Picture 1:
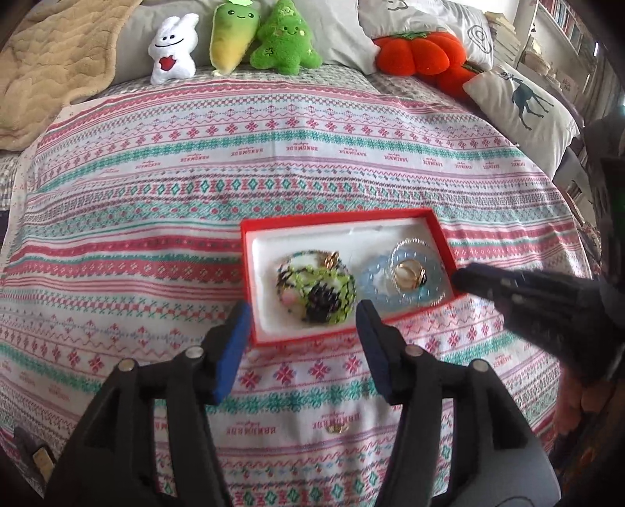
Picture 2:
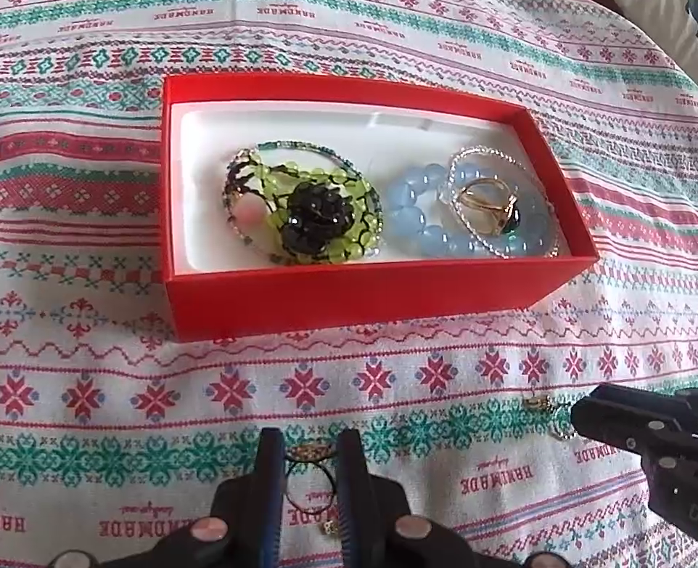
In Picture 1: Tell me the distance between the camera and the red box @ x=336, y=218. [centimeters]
It's about 20 centimeters away.
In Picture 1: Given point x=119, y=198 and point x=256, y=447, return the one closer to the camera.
It's point x=256, y=447.
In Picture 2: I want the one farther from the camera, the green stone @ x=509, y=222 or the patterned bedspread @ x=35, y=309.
The green stone is deeper.
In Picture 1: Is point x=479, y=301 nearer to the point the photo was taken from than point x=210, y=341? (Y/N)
N.
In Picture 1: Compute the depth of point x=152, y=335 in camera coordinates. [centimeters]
That's 16 centimeters.
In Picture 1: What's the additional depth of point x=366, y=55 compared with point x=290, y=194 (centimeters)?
The gap is 28 centimeters.
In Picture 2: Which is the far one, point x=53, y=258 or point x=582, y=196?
Point x=582, y=196 is farther.
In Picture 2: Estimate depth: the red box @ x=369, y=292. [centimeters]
I'd say 16 centimeters.
